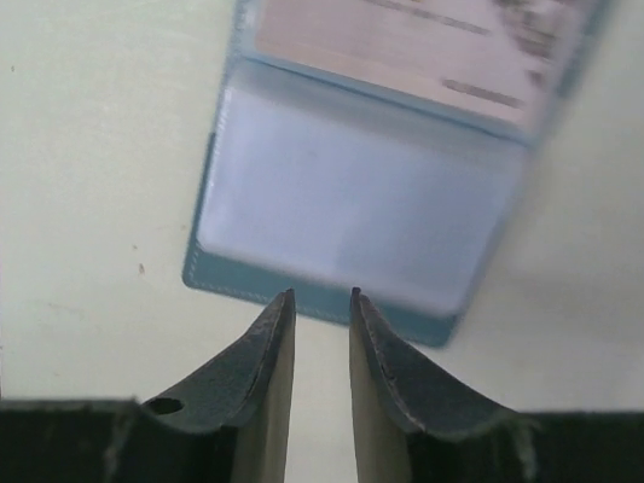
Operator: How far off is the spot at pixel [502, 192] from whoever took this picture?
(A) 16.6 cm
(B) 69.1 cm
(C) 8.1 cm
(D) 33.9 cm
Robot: A
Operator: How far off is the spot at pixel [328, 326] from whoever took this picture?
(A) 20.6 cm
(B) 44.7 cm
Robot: A
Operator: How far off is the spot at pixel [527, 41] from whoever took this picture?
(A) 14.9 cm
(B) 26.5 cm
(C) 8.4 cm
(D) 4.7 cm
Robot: A
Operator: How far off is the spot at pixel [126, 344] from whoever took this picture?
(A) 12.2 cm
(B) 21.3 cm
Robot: B
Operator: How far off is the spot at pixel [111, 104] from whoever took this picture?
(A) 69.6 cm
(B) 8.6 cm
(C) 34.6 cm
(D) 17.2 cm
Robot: D
